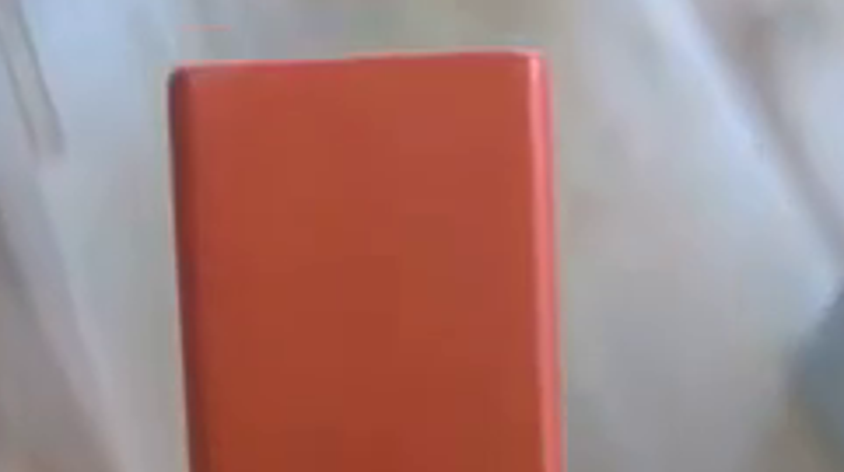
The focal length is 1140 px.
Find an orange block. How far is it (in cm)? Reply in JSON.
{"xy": [365, 291], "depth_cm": 8.6}
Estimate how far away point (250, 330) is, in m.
0.086
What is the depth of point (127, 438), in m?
0.326
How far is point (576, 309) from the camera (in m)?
0.339
